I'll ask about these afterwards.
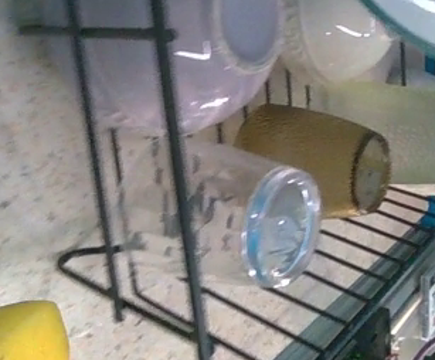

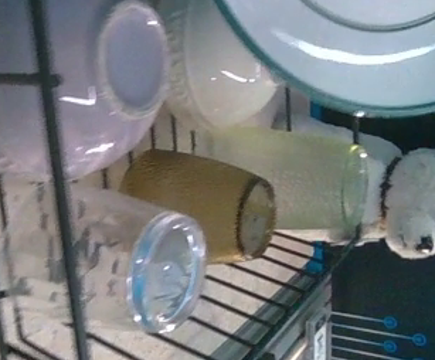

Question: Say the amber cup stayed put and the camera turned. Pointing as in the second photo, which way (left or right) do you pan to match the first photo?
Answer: left

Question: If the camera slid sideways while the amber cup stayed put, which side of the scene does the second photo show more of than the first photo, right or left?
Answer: right

